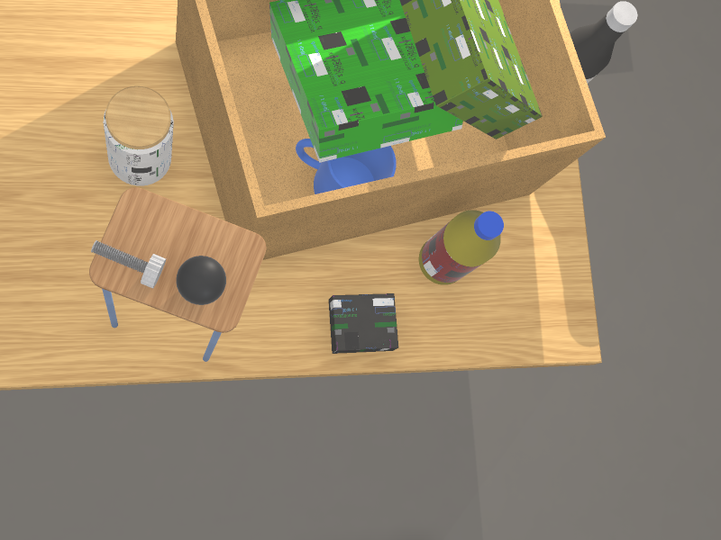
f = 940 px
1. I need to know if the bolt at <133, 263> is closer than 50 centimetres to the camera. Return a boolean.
False
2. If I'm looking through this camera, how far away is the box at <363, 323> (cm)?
113.2 centimetres or so.
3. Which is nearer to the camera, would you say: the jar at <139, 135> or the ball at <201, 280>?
The ball is in front.
